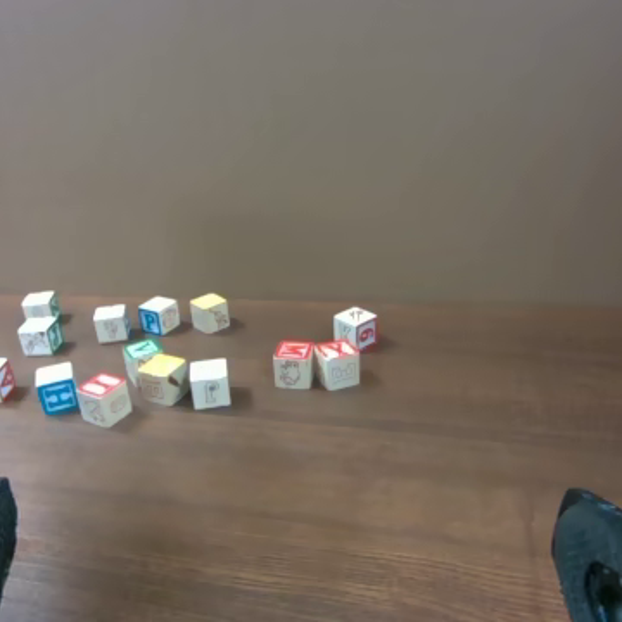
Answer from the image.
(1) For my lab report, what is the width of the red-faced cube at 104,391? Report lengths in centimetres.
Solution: 4.0
